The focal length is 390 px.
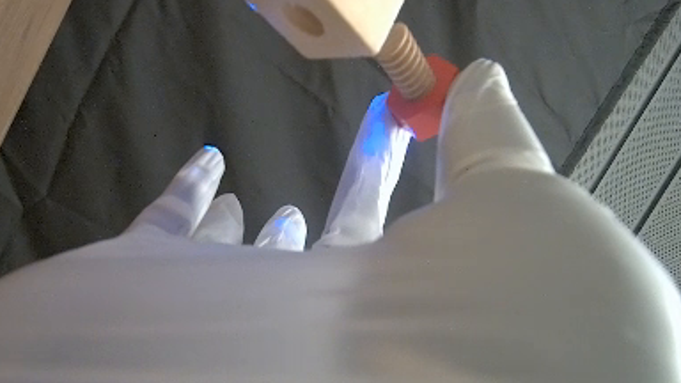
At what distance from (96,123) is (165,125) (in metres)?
0.080

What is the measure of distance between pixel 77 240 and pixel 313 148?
1.104 ft

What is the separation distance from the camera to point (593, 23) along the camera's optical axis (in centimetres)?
77.5

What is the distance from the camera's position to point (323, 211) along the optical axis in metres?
0.605

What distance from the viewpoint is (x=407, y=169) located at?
661 mm

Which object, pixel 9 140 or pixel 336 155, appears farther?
pixel 336 155

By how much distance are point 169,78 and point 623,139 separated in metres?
1.519

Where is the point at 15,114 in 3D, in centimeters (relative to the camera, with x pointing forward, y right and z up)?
(39.3, -35.8, 7.9)

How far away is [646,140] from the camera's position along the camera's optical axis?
144.2 centimetres

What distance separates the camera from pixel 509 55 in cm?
70.9

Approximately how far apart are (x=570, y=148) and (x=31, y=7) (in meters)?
0.857

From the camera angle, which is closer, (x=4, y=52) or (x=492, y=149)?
(x=492, y=149)

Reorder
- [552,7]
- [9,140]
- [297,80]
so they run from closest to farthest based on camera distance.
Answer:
[9,140], [297,80], [552,7]

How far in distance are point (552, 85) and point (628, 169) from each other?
868mm

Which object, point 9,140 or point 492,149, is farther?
point 9,140

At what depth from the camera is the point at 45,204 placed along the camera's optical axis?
0.434 metres

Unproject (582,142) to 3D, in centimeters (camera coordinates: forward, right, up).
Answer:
(83.1, 44.9, 8.1)

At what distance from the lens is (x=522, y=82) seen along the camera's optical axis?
28.79 inches

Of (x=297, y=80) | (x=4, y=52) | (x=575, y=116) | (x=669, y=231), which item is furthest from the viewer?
(x=669, y=231)

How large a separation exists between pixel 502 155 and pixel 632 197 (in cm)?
155.3

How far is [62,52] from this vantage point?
16.32 inches

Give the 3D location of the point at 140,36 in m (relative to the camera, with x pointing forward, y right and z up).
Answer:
(0.451, -0.238, 0.169)

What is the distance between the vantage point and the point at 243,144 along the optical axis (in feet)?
1.745
